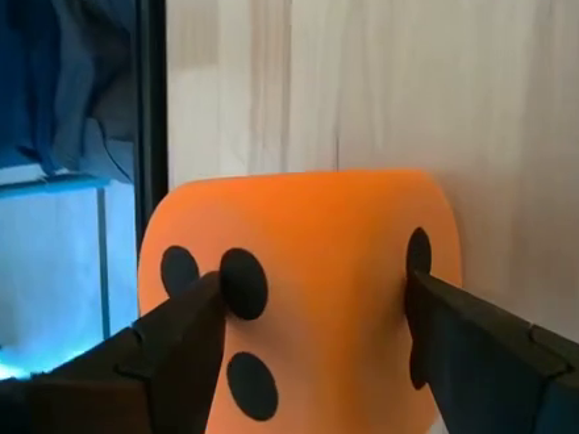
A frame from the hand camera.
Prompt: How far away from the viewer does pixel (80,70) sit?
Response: About 63.7 cm from the camera.

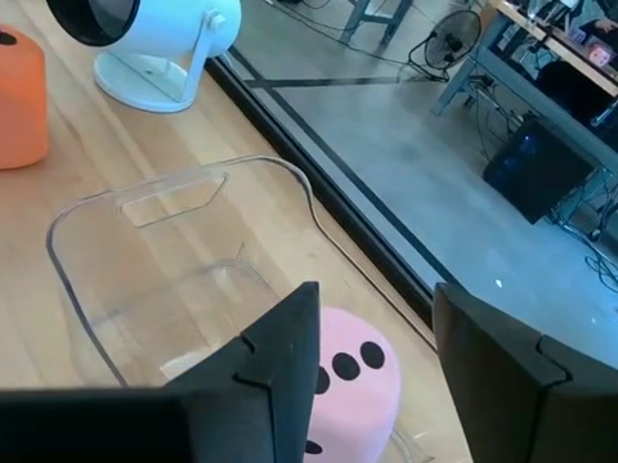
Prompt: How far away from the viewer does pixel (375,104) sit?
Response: About 274.5 cm from the camera.

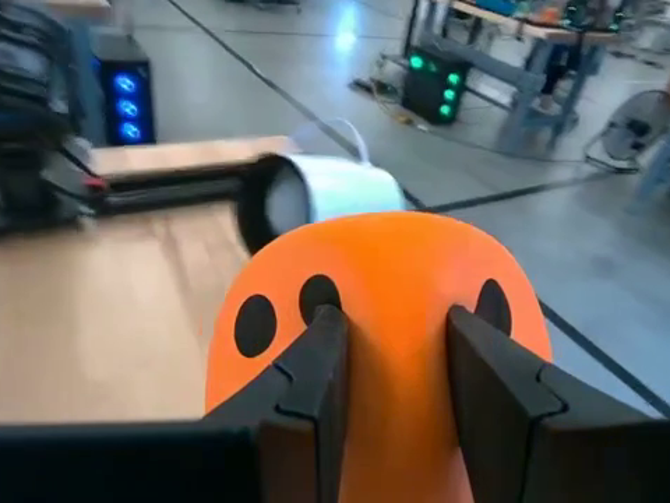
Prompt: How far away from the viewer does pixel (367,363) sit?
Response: About 9.4 cm from the camera.

